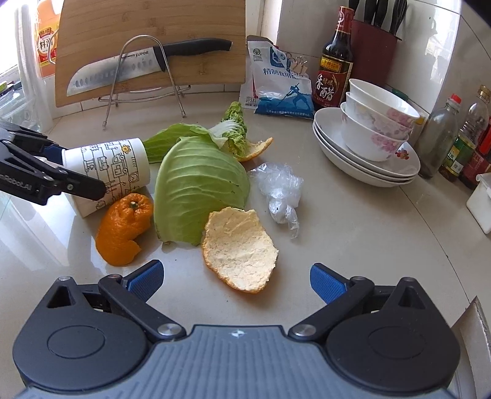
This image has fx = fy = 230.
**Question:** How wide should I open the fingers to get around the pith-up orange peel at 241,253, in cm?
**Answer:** Looks like 6.2 centimeters.

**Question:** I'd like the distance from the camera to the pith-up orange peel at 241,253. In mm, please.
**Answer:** Around 190 millimeters.

